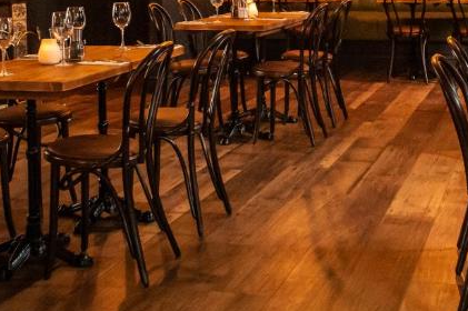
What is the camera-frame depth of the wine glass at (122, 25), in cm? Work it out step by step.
Edge pixels: (121, 1), (121, 47)
True size parallel to the image plane: about 23.4 cm
Apparent size = 47 - 1 = 46 px
Focal length: about 950 px
Depth = focal length * true size / apparent size = 950 * 23.4 / 46 = 483.3 cm
